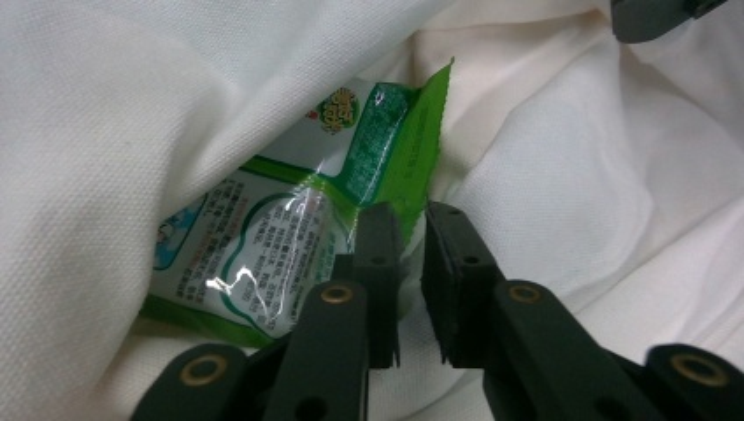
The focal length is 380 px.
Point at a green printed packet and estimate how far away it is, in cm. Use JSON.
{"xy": [250, 246], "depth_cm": 11.2}
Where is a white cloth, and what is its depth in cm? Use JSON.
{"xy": [590, 171], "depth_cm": 12.1}
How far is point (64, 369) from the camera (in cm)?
7.2
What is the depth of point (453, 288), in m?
0.074
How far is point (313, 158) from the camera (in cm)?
12.1
